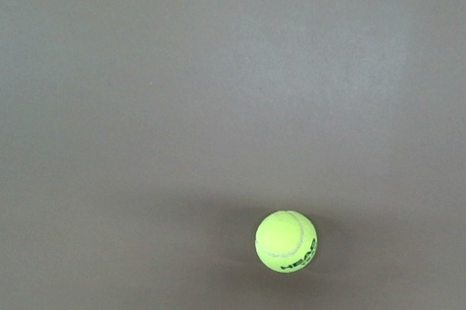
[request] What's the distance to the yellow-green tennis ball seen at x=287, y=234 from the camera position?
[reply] 392 mm
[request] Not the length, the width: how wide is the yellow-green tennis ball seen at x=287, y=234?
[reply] 64 mm
